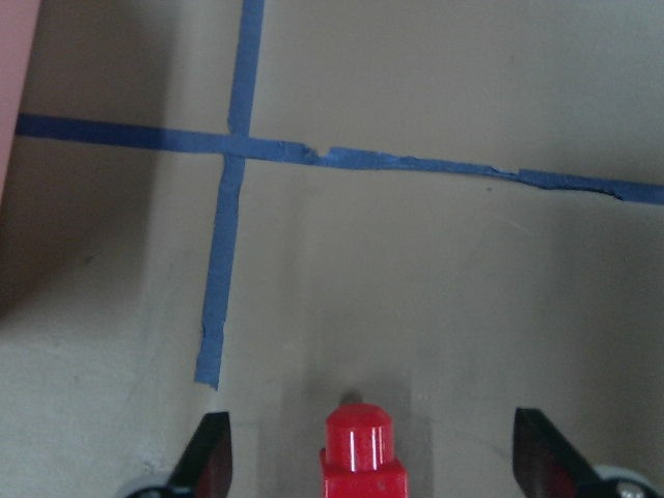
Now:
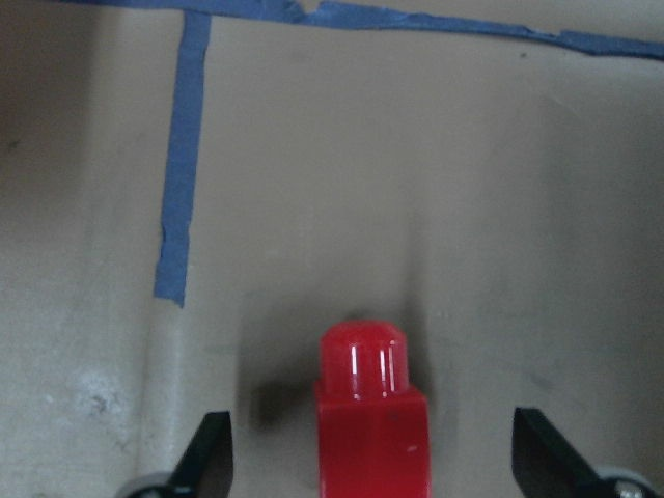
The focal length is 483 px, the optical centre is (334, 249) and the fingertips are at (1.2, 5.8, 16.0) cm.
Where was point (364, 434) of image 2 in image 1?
out of view
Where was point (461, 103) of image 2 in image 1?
[439, 227]
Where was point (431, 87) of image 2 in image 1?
[416, 215]
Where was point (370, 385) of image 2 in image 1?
[364, 460]
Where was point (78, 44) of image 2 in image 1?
[139, 180]
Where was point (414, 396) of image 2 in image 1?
[398, 469]
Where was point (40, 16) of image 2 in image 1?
[111, 157]
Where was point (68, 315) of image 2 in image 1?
[127, 397]
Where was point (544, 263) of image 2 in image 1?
[504, 355]
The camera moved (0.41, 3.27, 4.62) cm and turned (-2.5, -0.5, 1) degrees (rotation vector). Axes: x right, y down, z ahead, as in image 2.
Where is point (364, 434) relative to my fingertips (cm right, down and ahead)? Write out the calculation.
Match in image 1: out of view, so can't triangulate
Estimated depth: about 13.6 cm
Right of the camera = (x - centre x) * depth / focal length = (364 - 334) * 13.6 / 483 = 0.8 cm
Down from the camera = (y - centre y) * depth / focal length = (434 - 249) * 13.6 / 483 = 5.2 cm
Offset = (right, down, depth) - fingertips = (0.8, 5.2, 13.6) - (1.2, 5.8, 16.0) = (-0.4, -0.6, -2.4) cm
Is that point where the fingertips would close? yes
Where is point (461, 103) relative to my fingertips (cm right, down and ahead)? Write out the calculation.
Match in image 1: (439, 227)
Lens distortion: small
With the camera's turn undone = (439, 227) rotated by (2.5, 0.5, -1) degrees = (443, 204)
Parallax in y = 204 - 103 = 101 px
Pixels from centre = 204 - 249 = -45 px
Depth = (focal length * move down - pixels from centre * move ahead) / parallax = (483 * 3.27 - (-45) * 4.62) / 101 = (1579.41 - (-207.9)) / 101 = 1787.31 / 101 = 17.7 cm
Right of the camera = (x - centre x) * depth / focal length = (461 - 334) * 17.7 / 483 = 4.7 cm
Down from the camera = (y - centre y) * depth / focal length = (103 - 249) * 17.7 / 483 = -5.4 cm
Offset = (right, down, depth) - fingertips = (4.7, -5.4, 17.7) - (1.2, 5.8, 16.0) = (3.5, -11.2, 1.7) cm
Is that point where the fingertips would close? no
